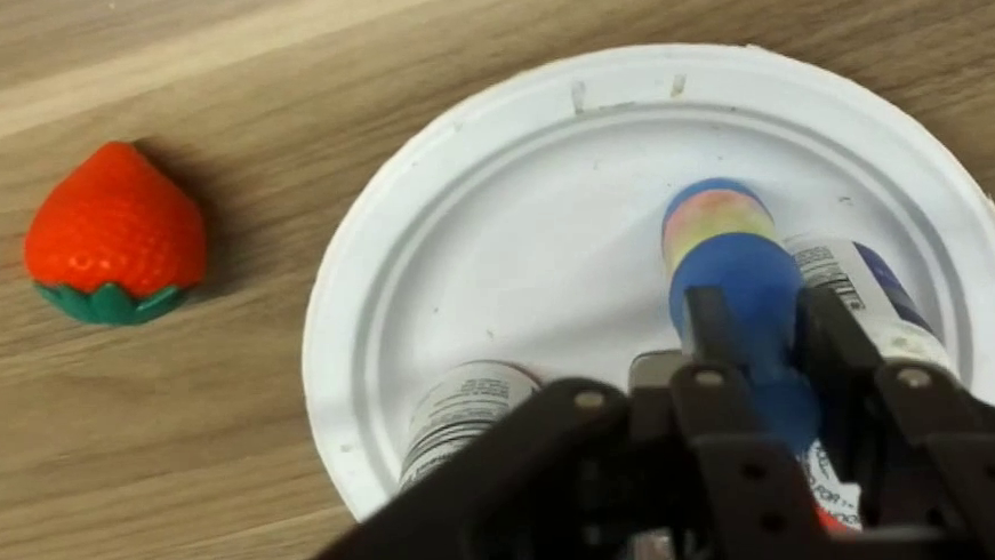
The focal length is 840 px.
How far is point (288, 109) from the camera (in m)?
0.240
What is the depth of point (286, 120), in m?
0.241
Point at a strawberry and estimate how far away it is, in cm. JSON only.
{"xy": [113, 239], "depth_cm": 21.3}
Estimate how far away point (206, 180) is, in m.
0.248
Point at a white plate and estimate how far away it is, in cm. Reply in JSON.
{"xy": [495, 245], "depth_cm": 25.3}
